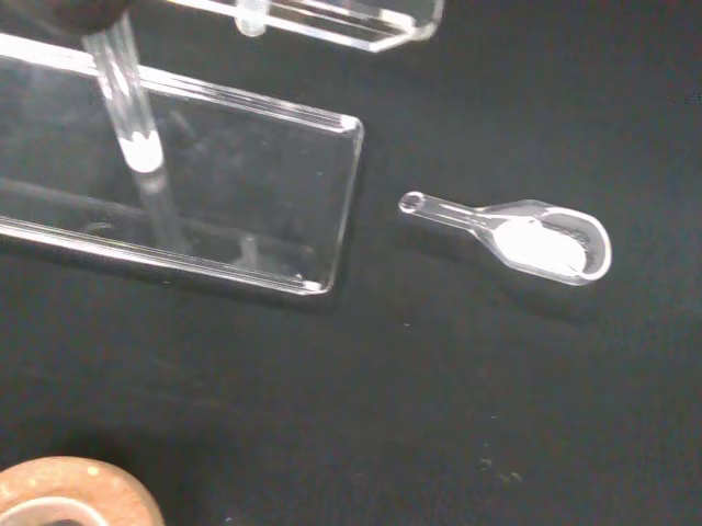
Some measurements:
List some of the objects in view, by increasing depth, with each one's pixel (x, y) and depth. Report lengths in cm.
1. tan tape roll: [43, 491]; 25.2 cm
2. white powder: [142, 153]; 30.4 cm
3. clear rectangular tray: [262, 186]; 33.1 cm
4. white powder: [527, 241]; 33.5 cm
5. clear glass weighing funnel: [568, 247]; 33.8 cm

